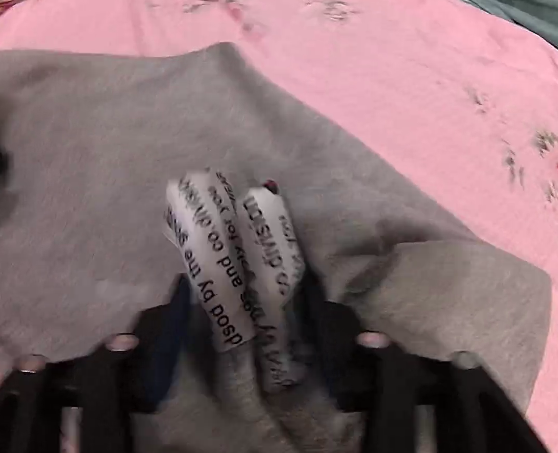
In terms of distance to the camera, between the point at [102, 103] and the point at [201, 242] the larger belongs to the point at [102, 103].
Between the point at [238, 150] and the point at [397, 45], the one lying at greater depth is the point at [397, 45].
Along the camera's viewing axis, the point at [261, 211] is 12 cm out.
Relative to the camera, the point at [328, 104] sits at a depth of 23 cm.
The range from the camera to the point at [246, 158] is 18 cm.
